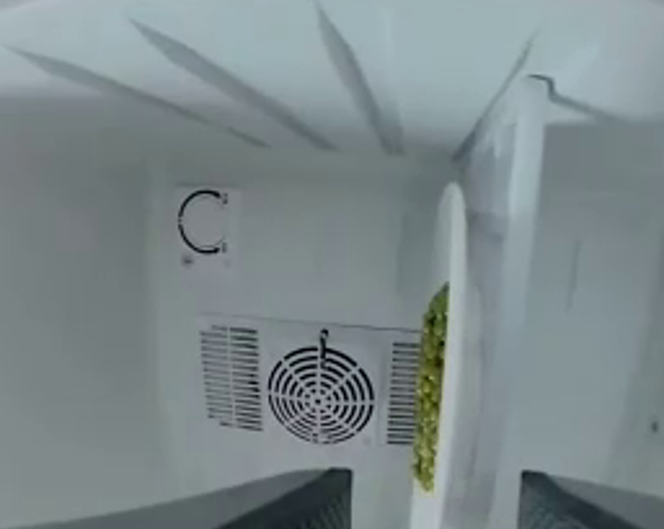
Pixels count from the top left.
* **the round fan vent at pixel (311, 388) range from camera:** 0.29 m
* **farther of the surface at (363, 326) and the surface at (425, 122):** the surface at (363, 326)
* **the surface at (280, 416) distance from viewpoint:** 0.30 m
* **the surface at (427, 9)-the surface at (117, 130) closer to camera:** the surface at (427, 9)
* **the surface at (512, 452)/the surface at (174, 132) farther from lens:** the surface at (512, 452)
